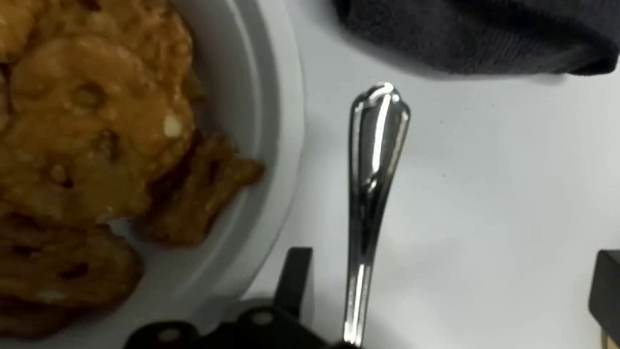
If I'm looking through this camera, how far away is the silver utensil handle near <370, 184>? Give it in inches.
Approx. 6.1 in.
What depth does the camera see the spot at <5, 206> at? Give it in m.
Approx. 0.156 m.
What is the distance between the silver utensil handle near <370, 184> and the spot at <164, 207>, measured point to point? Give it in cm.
Approx. 6.2 cm.
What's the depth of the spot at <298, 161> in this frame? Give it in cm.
Approx. 14.9 cm.
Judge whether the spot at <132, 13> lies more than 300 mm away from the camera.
No.
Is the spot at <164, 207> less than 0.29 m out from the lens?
Yes.
